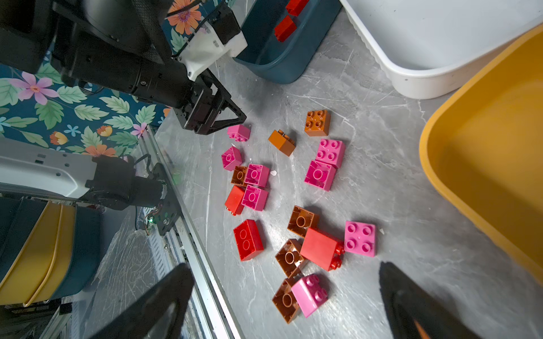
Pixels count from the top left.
On which side, left or right, of the fingers is the white container at pixel (430, 41)?
right

From the TCP, which is closer: the pink brick at pixel (310, 294) or the red lego at pixel (246, 232)?
pink brick

How far must you still advance to be level with the white container at pixel (430, 41), in cm? Leave out the unit.
22.6

